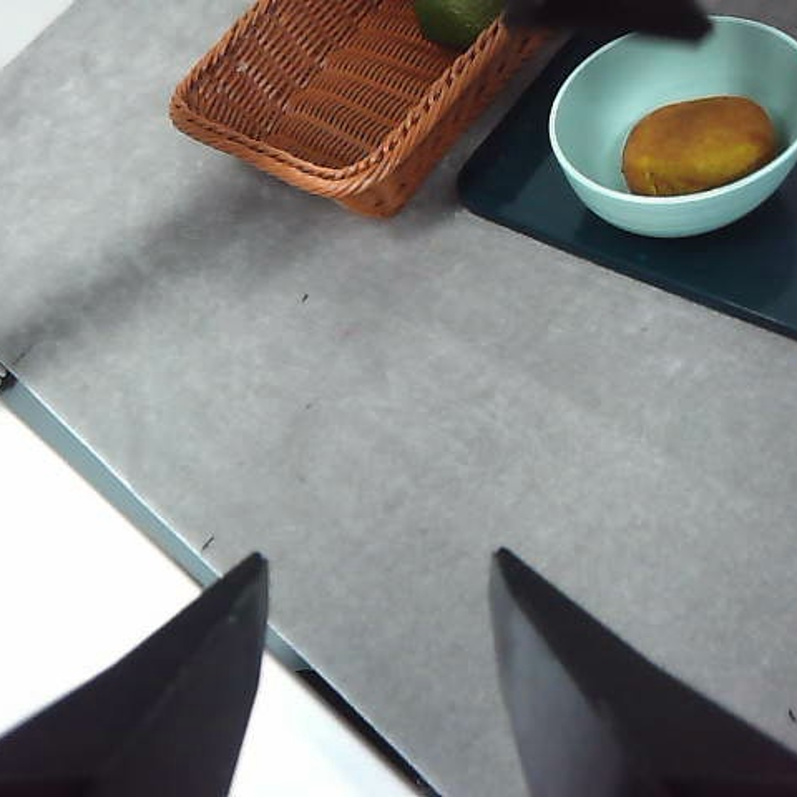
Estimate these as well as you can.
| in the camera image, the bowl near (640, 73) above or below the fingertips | Above. |
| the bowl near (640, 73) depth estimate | 0.397m. |
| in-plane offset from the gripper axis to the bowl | Right by 0.139m, then up by 0.087m. |
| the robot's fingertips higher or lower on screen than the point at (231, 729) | Higher. |
